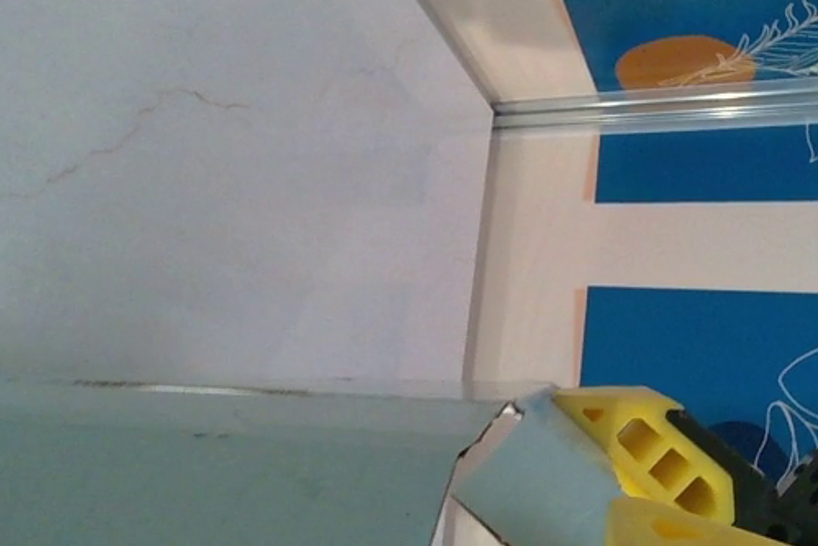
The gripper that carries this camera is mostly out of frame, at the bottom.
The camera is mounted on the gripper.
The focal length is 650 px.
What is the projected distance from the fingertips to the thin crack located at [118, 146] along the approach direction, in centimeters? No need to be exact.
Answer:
Close to 26 cm.
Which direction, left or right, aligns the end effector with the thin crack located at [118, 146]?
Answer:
Confirmed: left.
